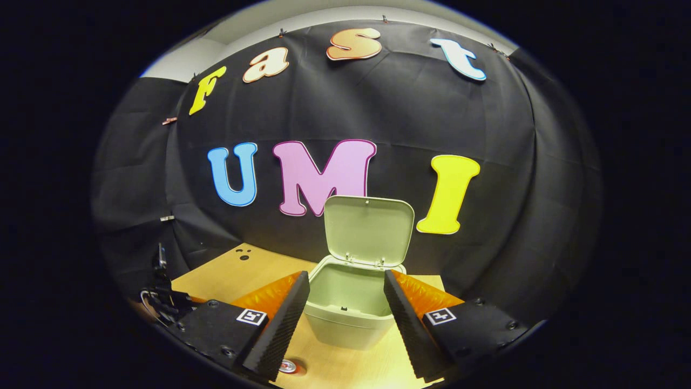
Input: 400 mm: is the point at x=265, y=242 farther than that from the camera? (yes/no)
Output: yes
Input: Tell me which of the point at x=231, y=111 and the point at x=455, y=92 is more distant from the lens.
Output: the point at x=231, y=111
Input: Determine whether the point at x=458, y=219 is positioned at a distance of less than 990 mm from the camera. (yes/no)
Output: yes
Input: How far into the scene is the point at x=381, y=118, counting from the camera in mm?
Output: 434 mm
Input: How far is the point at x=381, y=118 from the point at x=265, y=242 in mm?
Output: 798 mm
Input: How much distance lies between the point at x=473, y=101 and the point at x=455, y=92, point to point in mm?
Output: 61 mm
